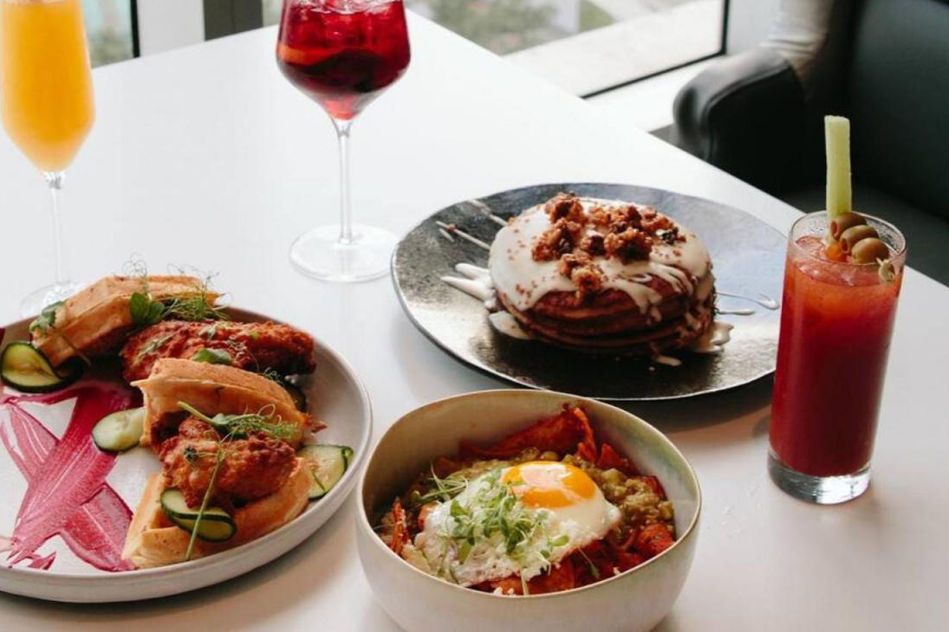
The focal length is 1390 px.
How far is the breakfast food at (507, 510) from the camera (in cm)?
95.6
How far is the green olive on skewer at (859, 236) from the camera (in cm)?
100.8
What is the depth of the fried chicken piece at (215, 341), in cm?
119.2
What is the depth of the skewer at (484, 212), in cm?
150.9
